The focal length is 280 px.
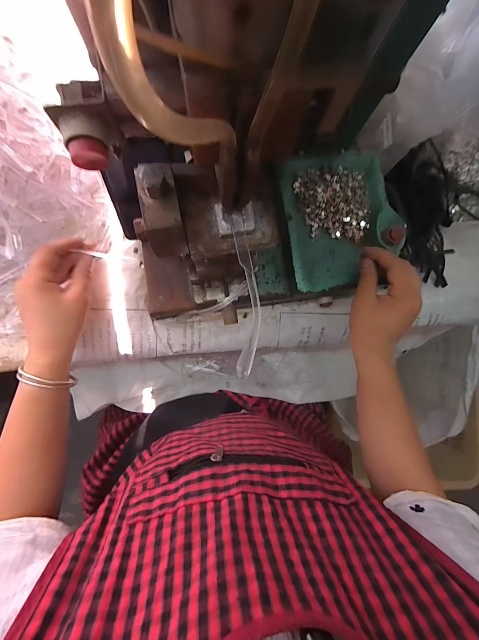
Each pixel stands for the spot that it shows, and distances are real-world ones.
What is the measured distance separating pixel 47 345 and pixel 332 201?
0.415m

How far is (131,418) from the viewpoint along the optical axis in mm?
498

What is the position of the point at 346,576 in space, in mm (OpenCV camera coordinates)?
(74, 177, 193)

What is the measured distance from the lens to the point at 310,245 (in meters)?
0.397

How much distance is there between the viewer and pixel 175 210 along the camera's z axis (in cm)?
23.5

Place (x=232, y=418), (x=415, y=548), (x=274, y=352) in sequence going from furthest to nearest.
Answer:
(x=274, y=352) > (x=232, y=418) > (x=415, y=548)

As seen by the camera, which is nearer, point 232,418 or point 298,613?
point 298,613

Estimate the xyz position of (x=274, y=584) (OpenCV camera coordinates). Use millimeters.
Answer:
(22, 163, 174)

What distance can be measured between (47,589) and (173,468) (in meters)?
0.114

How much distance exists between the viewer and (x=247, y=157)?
0.552 feet

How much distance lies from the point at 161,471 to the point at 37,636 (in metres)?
0.125

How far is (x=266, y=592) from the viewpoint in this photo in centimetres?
16.8

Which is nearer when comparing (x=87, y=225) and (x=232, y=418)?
(x=232, y=418)

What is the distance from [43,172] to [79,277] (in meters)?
0.190

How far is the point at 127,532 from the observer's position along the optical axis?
0.229m

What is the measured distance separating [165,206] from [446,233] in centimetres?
52.1

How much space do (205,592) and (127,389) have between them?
387 mm

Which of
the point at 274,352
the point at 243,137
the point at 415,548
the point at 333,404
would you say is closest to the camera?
the point at 243,137

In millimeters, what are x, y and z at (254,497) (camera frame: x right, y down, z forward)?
(13, 151, 239)

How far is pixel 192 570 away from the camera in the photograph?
18.8 cm

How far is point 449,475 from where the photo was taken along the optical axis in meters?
1.652

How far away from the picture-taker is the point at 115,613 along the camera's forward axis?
0.583ft

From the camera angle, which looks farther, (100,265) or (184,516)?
(100,265)
